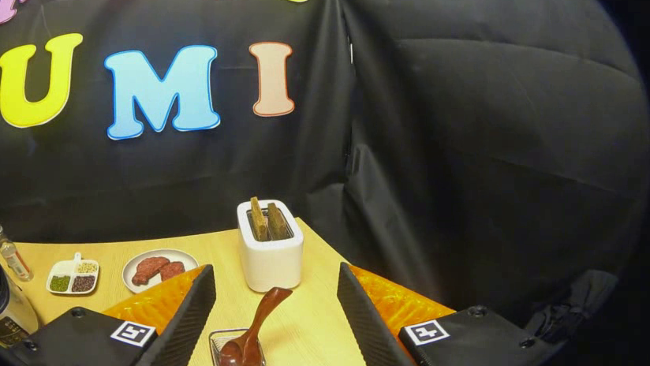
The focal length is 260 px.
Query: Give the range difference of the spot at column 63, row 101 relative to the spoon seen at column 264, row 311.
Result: 3.5 in behind.
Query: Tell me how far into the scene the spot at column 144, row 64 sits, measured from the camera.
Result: The depth is 21.1 in.
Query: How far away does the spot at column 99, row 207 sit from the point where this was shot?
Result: It's 22.7 in away.
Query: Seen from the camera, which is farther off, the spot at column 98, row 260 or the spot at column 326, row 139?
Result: The spot at column 326, row 139.
